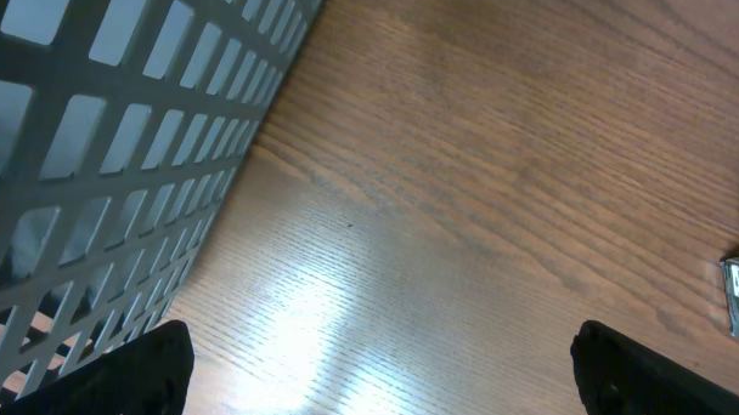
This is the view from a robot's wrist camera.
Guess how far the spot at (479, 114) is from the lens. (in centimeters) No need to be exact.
Somewhere near 31 cm.
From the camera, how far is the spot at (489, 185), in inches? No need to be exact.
Around 12 in.
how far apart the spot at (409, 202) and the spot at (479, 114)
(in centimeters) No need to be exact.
approx 9 cm
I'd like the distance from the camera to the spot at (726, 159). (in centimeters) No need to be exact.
The camera is 29 cm from the spot at (726, 159).
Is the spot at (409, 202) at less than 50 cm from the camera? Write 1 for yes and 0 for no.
1
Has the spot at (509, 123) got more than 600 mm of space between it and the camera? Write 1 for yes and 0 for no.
0
